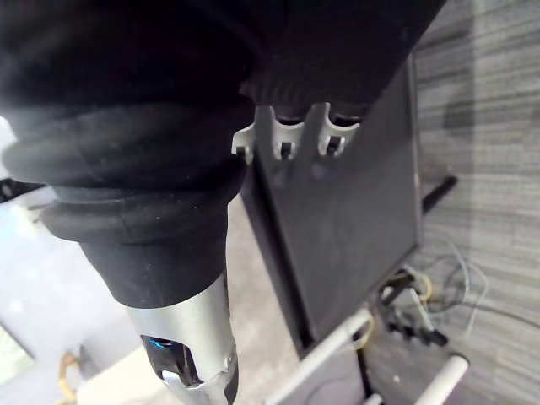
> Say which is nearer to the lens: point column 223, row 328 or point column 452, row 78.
Point column 223, row 328
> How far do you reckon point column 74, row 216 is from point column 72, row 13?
Approximately 3.6 centimeters
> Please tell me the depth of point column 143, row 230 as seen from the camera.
Approximately 5.4 centimeters
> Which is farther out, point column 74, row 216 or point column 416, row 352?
Point column 416, row 352
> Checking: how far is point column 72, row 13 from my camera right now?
Approximately 3.4 centimeters
